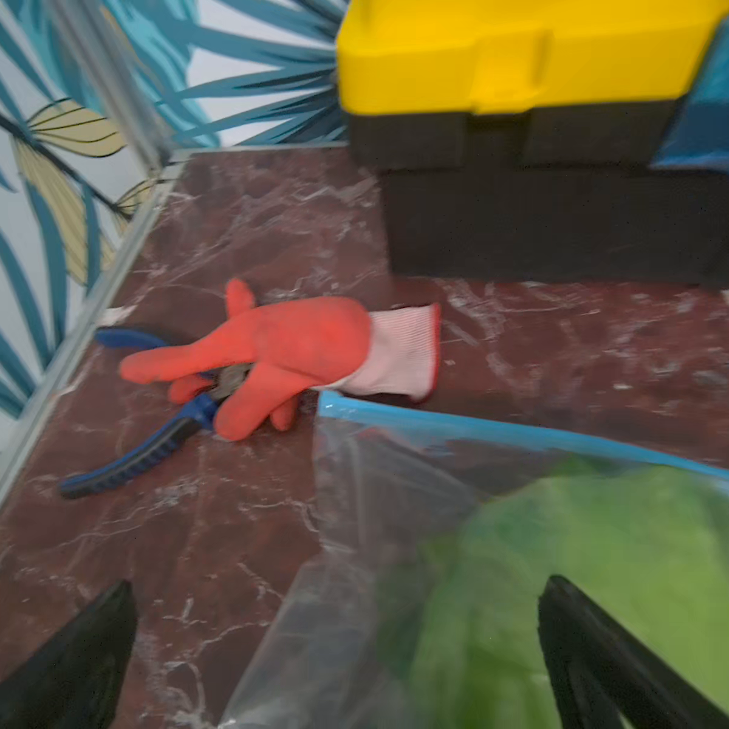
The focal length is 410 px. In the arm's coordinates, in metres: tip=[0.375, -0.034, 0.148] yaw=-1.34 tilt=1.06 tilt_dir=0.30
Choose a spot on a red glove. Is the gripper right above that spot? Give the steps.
Red glove: pixel (279, 353)
Going straight down, the gripper lands at: (370, 624)
Offset right in the image ≈ -0.049 m
Offset up in the image ≈ 0.135 m
Image right, in the arm's axes = (cos(yaw), sin(yaw)) = (cos(-1.34), sin(-1.34)) = (0.229, -0.973)
Image up, in the arm's axes = (-sin(yaw), cos(yaw)) = (0.973, 0.229)
Move = offset right * image right + offset up * image up = -0.049 * (0.229, -0.973) + 0.135 * (0.973, 0.229) = (0.120, 0.079) m
Goal = tip + move = (0.375, -0.034) + (0.120, 0.079) = (0.495, 0.045) m
Distance to move = sqrt(0.120^2 + 0.079^2) = 0.144 m
Lined up (within 0.02 m)? 0.144 >= 0.02, so no
